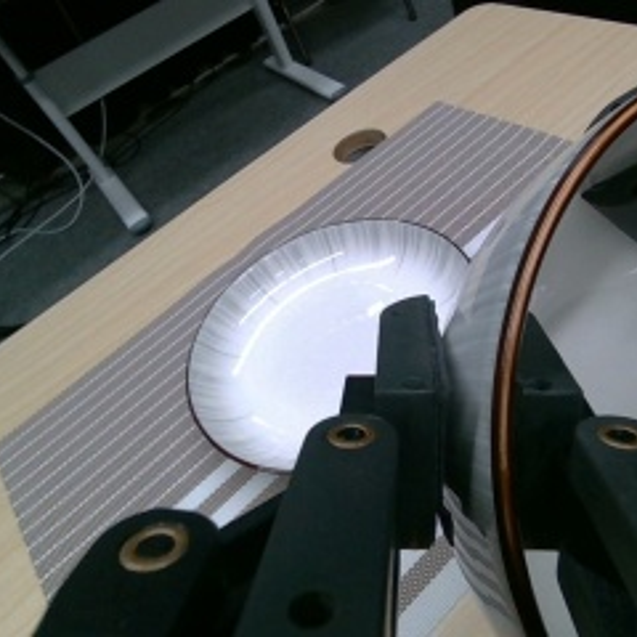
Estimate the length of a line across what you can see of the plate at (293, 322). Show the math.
Real size ~ 17.9 cm
Opposite edges: (204, 428), (421, 226)
Size in pixels = sqrt((421 - 204)**2 + (428 - 226)**2) = 296 px
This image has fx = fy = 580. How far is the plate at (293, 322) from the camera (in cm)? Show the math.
Distance from the camera = focal length * real size / size in pixels = 580 * 17.9 / 296 = 35.1 cm
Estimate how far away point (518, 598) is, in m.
0.060
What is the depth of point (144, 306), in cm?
44.8
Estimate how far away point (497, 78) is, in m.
0.522
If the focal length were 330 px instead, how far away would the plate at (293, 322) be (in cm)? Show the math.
Distance from the camera = focal length * real size / size in pixels = 330 * 17.9 / 296 = 20.0 cm
